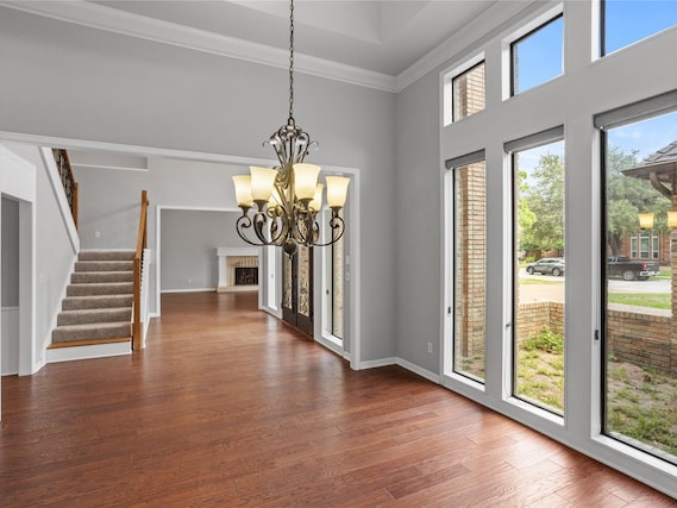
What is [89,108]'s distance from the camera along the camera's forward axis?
3369mm

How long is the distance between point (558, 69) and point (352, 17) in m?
1.98

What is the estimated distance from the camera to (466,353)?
3942mm

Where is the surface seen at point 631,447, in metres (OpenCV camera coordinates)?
(1.92, 1.27, 2.50)

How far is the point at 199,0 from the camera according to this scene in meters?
3.22

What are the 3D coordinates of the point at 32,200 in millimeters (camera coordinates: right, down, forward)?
(-3567, -625, 4560)

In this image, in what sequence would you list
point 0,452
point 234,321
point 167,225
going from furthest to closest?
point 167,225 > point 234,321 > point 0,452

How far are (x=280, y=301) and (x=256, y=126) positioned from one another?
186 inches

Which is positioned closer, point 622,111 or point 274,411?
point 622,111

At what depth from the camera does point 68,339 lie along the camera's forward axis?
535cm

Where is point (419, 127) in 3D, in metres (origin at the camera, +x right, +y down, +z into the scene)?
(0.92, -1.43, 4.36)

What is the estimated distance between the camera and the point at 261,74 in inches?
158

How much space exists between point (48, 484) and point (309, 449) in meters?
1.62

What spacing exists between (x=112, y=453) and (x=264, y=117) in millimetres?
3217

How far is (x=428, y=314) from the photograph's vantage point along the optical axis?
427 cm

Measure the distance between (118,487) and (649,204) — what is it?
3.73 m

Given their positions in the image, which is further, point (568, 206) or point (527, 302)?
point (527, 302)

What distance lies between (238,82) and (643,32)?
331 cm

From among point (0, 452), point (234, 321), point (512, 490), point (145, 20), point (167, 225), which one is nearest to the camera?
point (512, 490)

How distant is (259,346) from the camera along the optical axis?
18.9 feet

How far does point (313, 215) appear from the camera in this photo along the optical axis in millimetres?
2491

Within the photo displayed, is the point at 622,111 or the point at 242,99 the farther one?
the point at 242,99

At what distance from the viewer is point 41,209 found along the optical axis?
4.99 metres
